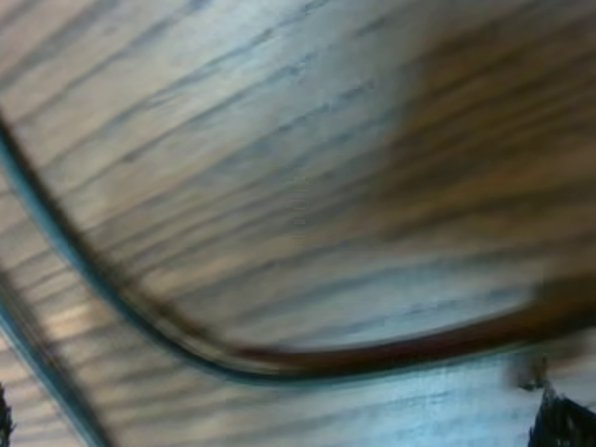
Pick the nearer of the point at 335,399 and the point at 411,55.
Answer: The point at 411,55
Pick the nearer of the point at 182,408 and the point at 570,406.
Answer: The point at 570,406
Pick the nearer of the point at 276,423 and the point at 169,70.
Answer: The point at 169,70
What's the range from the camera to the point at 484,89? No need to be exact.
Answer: 9 cm
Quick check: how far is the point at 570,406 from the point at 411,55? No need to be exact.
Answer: 6 cm
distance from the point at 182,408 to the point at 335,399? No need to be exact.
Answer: 4 cm
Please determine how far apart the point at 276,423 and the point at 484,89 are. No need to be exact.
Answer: 8 cm
